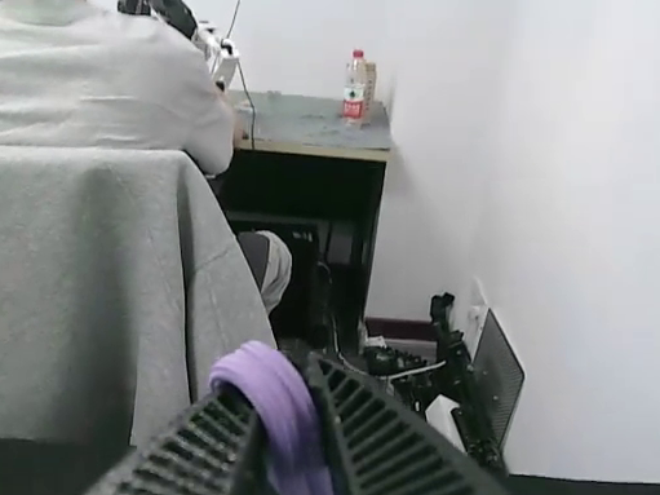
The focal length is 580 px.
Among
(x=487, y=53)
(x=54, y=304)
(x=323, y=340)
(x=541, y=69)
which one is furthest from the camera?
(x=323, y=340)

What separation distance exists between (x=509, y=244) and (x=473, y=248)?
31.6 centimetres

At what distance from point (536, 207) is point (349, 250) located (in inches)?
33.01

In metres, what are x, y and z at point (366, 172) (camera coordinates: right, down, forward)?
(0.115, -0.238, 1.853)

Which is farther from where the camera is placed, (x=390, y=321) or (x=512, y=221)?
(x=390, y=321)

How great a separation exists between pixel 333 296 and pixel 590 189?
1.193 m

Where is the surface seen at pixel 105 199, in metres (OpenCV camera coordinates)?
(-0.234, -0.050, 0.612)

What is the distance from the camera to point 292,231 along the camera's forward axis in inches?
71.93

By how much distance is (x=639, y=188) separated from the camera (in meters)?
0.861

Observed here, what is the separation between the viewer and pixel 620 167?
3.014ft

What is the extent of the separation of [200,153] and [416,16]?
946 millimetres

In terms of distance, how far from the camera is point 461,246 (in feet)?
6.049

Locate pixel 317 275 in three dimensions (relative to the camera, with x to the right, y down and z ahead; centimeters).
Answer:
(-4.2, 9.4, 191.1)

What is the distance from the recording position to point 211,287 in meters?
0.651

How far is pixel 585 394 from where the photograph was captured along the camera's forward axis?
97.0 cm

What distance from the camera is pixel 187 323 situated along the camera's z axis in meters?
0.663

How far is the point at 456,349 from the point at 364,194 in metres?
0.578

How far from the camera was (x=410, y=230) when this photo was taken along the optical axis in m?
1.855

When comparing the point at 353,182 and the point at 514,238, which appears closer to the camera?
the point at 514,238

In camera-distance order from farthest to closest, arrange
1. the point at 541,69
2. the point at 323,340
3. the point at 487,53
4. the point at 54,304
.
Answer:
the point at 323,340, the point at 487,53, the point at 541,69, the point at 54,304

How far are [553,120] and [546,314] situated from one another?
0.398m

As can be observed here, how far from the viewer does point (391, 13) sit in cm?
177.5
